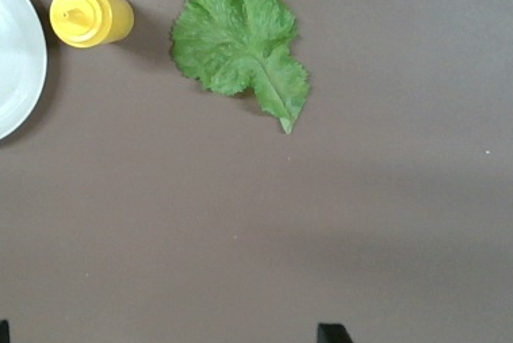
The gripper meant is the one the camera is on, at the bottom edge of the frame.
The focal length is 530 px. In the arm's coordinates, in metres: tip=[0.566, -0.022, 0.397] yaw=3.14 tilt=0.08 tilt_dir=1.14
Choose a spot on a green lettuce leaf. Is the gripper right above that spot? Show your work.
Green lettuce leaf: at (233, 33)
Going straight down, the gripper lands at: (200, 130)
Error right in the picture: about 0.034 m
Error up in the picture: about 0.100 m
Picture right, in the arm's axes = (cos(yaw), sin(yaw)) = (cos(3.14), sin(3.14)) = (-1.000, 0.002)
Picture up, in the arm's axes = (-sin(yaw), cos(yaw)) = (-0.002, -1.000)
Move = error right * picture right + error up * picture up = 0.034 * (-1.000, 0.002) + 0.100 * (-0.002, -1.000) = (-0.034, -0.100) m
Target = tip + move = (0.566, -0.022) + (-0.034, -0.100) = (0.532, -0.122) m
Length of the move = sqrt((-0.034)^2 + (-0.100)^2) = 0.106 m
Lined up (within 0.02 m)? 0.106 >= 0.02, so no
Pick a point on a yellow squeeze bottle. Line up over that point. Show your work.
Yellow squeeze bottle: at (88, 16)
Going straight down, the gripper lands at: (200, 130)
Error right in the picture: about -0.077 m
Error up in the picture: about 0.110 m
Picture right, in the arm's axes = (cos(yaw), sin(yaw)) = (cos(3.14), sin(3.14)) = (-1.000, 0.002)
Picture up, in the arm's axes = (-sin(yaw), cos(yaw)) = (-0.002, -1.000)
Move = error right * picture right + error up * picture up = -0.077 * (-1.000, 0.002) + 0.110 * (-0.002, -1.000) = (0.077, -0.110) m
Target = tip + move = (0.566, -0.022) + (0.077, -0.110) = (0.643, -0.132) m
Length of the move = sqrt(0.077^2 + (-0.110)^2) = 0.134 m
Lined up before the move (within 0.02 m)? 0.134 >= 0.02, so no
